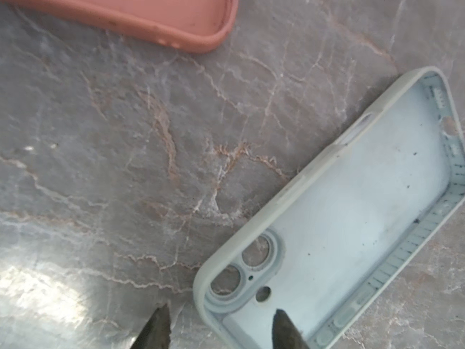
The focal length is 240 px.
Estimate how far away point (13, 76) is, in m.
0.073
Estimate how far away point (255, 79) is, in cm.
9.5
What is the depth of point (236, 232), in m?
0.102
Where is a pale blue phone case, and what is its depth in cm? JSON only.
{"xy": [349, 208], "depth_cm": 11.9}
